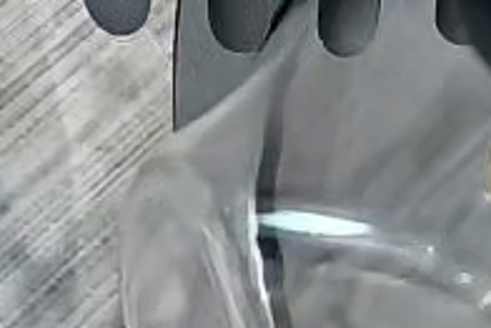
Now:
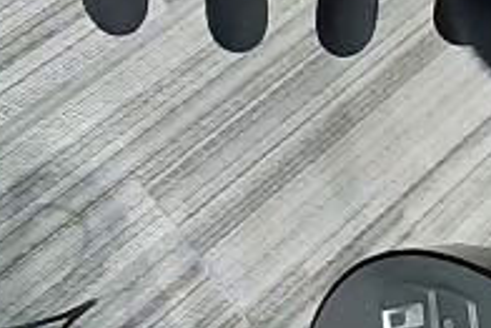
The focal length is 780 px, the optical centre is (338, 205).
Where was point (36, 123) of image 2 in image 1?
out of view
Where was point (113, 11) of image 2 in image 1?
on the gripper
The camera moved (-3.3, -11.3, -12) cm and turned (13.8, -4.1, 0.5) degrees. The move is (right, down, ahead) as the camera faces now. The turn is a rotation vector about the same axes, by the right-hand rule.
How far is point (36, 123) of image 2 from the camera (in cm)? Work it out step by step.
Match in image 1: out of view, so can't triangulate
Depth ~ 66.0 cm
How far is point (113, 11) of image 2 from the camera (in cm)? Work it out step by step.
Match in image 1: it moves with the camera, so can't triangulate
Depth ~ 18.1 cm
